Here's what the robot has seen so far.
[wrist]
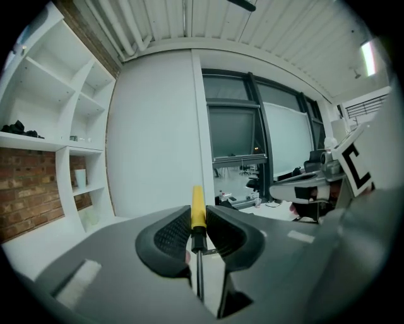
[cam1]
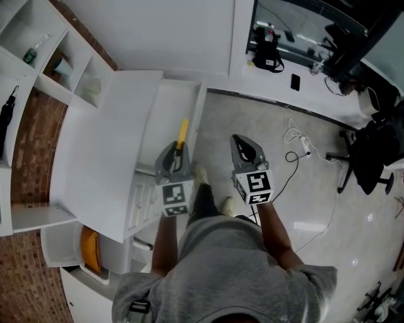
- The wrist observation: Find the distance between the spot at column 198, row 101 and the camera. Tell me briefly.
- 894 mm from the camera.
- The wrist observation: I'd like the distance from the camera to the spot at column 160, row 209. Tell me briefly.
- Approximately 855 mm.
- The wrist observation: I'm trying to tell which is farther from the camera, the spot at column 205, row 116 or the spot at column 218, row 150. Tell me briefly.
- The spot at column 218, row 150 is more distant.
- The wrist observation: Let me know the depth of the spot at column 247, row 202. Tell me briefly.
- It's 1300 mm away.
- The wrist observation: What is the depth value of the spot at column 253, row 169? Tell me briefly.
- Looks like 1526 mm.
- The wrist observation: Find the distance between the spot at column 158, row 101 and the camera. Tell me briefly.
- I'd estimate 862 mm.
